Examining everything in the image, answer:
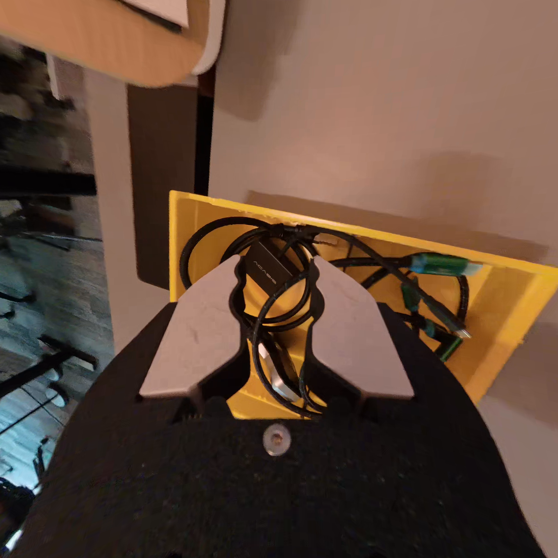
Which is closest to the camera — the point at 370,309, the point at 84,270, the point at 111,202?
the point at 370,309

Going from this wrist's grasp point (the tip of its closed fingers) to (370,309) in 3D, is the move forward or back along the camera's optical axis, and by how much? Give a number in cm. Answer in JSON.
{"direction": "back", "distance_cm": 5.5}

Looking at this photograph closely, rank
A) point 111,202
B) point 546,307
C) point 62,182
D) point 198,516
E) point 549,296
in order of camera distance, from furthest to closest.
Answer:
point 62,182, point 111,202, point 546,307, point 549,296, point 198,516

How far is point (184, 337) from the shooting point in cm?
7.7

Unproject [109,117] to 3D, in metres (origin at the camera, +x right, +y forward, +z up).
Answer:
(-0.211, 0.292, 0.201)

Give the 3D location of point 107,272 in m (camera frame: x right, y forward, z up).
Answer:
(-0.278, 0.380, 0.011)

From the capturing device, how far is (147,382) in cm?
6.4

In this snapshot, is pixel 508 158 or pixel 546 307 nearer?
pixel 508 158

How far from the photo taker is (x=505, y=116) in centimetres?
18.7

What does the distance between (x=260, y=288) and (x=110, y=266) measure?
0.26 meters

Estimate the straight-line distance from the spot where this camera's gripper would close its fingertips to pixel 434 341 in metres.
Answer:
0.22

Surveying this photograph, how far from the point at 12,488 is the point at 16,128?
309.6 centimetres

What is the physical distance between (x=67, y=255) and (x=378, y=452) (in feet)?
6.49

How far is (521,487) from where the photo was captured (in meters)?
0.29

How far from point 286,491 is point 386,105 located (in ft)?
0.88

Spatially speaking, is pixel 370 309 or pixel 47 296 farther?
pixel 47 296

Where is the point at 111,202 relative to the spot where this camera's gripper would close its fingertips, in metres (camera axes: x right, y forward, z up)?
(-0.238, 0.190, 0.098)

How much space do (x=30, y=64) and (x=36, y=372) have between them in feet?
6.12

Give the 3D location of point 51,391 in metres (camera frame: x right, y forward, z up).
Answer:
(-2.045, 2.108, -1.012)

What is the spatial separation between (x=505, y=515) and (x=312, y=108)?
0.28 metres

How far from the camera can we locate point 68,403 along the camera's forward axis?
2128 mm

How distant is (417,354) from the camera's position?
0.236 ft

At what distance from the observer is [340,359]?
7.0 centimetres

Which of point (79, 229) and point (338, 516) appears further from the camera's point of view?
point (79, 229)

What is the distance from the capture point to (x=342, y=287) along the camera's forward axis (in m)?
0.10

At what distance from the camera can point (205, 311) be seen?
8.7 cm

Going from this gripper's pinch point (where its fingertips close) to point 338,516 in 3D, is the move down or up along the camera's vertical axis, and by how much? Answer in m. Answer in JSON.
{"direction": "down", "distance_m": 0.051}
